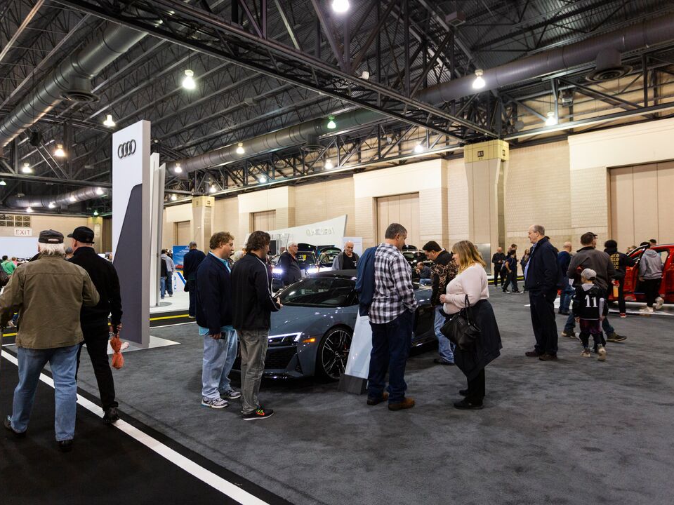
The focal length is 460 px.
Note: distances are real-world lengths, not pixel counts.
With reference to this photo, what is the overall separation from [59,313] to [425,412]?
10.1ft

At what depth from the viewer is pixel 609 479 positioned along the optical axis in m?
2.84

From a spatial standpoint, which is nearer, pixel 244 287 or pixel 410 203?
pixel 244 287

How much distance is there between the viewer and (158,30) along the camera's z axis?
8.90 metres

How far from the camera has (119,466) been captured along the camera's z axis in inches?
122

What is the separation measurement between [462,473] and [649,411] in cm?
222

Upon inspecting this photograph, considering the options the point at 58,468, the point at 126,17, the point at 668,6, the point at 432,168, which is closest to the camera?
the point at 58,468

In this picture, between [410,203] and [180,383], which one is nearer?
[180,383]

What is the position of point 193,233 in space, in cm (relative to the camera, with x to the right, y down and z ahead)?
(-999, -135, 3174)

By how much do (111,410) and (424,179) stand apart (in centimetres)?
1934

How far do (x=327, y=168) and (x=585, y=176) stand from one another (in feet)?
38.3

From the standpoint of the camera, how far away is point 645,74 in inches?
553

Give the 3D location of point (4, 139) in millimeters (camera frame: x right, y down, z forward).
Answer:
(-12428, -4241, 16950)

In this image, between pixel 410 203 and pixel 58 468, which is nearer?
pixel 58 468

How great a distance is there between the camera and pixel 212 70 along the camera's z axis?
1447 cm

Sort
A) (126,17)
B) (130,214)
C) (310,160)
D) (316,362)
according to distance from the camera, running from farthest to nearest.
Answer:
(310,160) → (126,17) → (130,214) → (316,362)

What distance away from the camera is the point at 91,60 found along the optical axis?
35.9 ft

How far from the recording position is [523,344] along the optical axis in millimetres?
6943

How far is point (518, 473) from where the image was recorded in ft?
9.66

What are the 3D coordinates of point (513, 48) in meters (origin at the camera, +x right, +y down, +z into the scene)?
(5.48, -6.36, 14.33)

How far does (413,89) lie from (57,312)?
11430mm

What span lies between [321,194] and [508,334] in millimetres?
19727

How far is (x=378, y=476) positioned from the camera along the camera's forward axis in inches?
115
